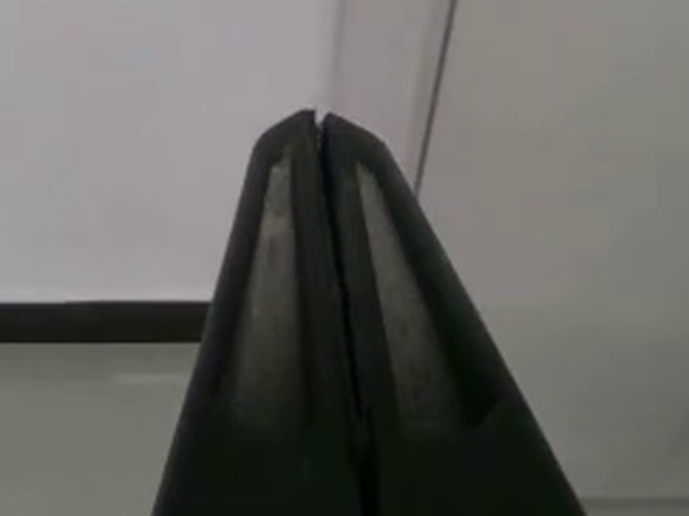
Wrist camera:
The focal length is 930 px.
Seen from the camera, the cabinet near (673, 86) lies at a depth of 45.9 centimeters.
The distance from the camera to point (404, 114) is 45.9 centimeters.
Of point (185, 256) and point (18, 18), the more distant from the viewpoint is point (185, 256).
